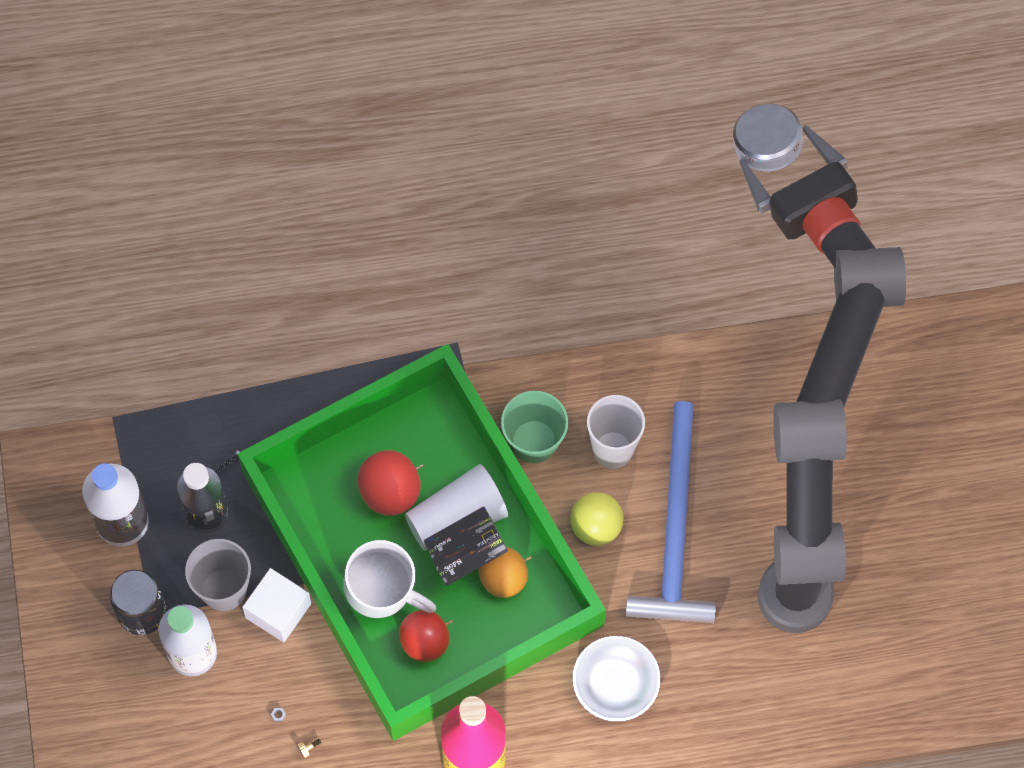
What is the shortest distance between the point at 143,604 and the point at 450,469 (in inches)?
17.07

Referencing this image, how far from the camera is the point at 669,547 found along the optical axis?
12.565 ft

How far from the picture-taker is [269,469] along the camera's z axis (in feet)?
12.741

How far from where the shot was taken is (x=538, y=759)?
12.339ft

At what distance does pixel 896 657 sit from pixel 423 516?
2.016 feet

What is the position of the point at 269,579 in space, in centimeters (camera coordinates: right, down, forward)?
(-30.0, 24.2, 378.2)

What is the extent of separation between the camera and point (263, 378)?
467.5cm

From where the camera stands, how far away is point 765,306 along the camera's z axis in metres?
4.719

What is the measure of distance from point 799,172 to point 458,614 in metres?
1.267

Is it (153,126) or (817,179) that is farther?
(153,126)

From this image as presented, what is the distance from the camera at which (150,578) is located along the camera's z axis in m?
3.738

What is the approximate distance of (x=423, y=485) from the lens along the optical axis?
3.877 meters

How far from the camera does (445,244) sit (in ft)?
15.591

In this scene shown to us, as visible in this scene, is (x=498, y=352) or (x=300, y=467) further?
(x=498, y=352)

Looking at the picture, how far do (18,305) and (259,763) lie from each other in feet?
3.968

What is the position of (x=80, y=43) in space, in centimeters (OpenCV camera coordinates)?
(-68.7, -54.2, 486.7)

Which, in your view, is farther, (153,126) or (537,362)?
(153,126)
